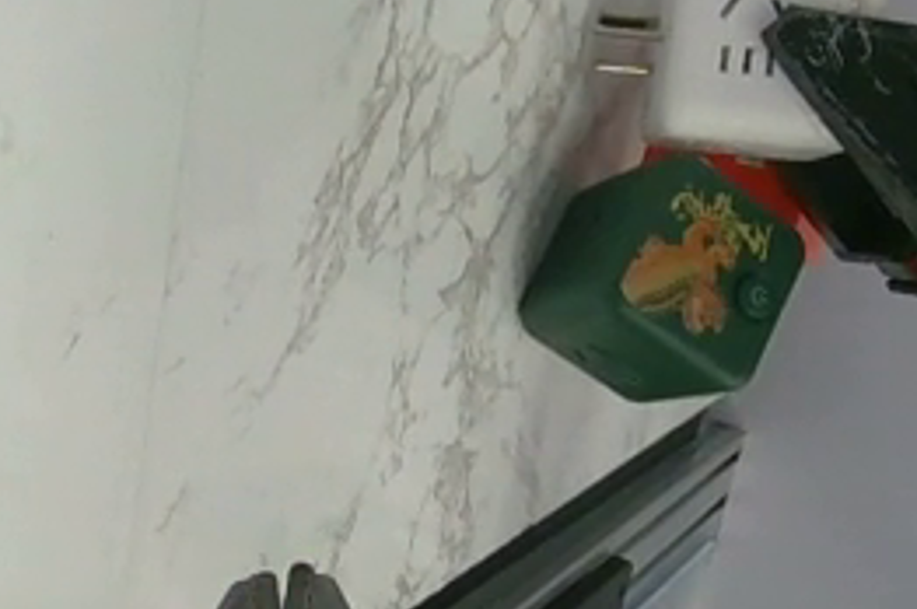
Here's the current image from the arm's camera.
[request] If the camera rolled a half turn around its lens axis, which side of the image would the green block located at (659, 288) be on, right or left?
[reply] Left.
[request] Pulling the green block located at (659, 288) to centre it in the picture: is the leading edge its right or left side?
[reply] Left.
